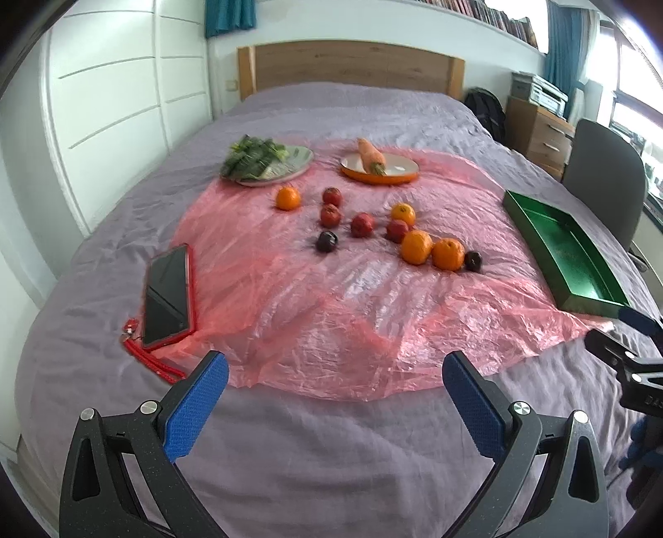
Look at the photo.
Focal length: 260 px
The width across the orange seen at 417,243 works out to 3.9 centimetres.
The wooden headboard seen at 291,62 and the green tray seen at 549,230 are 171.7 centimetres apart.
